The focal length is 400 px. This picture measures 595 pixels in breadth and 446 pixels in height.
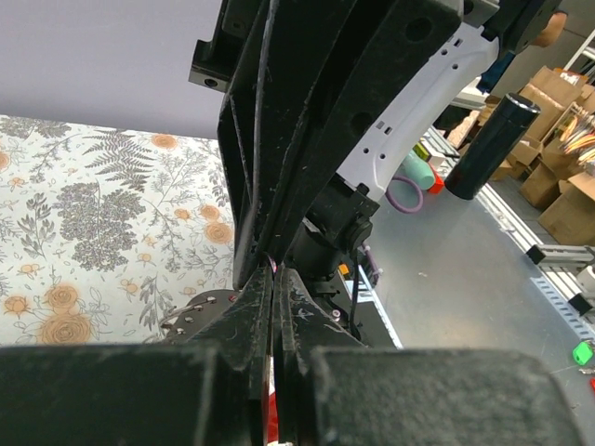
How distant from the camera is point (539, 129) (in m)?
3.100

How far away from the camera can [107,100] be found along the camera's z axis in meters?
0.624

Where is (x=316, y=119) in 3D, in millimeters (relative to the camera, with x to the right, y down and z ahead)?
(6, -34, 132)

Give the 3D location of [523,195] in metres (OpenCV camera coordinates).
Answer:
(1.657, -0.201, 2.973)

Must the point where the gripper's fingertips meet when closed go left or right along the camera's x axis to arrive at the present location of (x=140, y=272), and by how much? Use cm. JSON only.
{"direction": "left", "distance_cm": 17.1}

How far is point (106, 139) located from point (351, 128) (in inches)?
22.36

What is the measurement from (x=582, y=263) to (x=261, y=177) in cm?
84.2

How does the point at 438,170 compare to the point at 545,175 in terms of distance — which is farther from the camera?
the point at 545,175

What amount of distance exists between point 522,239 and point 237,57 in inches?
31.00

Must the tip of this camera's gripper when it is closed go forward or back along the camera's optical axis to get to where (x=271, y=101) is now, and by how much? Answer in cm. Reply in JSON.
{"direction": "back", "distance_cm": 2.4}

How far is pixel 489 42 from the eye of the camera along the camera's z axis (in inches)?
15.10

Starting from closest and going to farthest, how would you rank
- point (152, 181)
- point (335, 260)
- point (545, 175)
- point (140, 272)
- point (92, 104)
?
point (140, 272) < point (335, 260) < point (152, 181) < point (92, 104) < point (545, 175)

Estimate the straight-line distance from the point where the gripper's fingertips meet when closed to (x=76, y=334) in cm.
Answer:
31.3

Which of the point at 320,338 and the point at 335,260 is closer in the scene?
the point at 320,338

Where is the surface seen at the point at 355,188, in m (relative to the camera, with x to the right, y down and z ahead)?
(0.061, -0.037, 0.428)

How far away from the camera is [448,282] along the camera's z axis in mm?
612

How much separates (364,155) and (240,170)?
0.270 m

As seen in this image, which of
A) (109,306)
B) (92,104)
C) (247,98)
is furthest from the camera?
(92,104)

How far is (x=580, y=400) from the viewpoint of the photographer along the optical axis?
20.63 inches

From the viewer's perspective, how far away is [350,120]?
0.432 ft

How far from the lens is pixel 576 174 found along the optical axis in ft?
8.894

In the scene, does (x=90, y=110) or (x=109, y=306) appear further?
(x=90, y=110)

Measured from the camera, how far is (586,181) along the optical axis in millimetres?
2496

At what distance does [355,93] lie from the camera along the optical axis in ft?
0.411

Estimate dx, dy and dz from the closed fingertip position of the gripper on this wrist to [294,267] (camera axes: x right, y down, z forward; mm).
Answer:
(3, 36, 364)

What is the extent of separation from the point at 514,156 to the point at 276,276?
351.0cm

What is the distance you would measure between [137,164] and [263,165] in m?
0.501
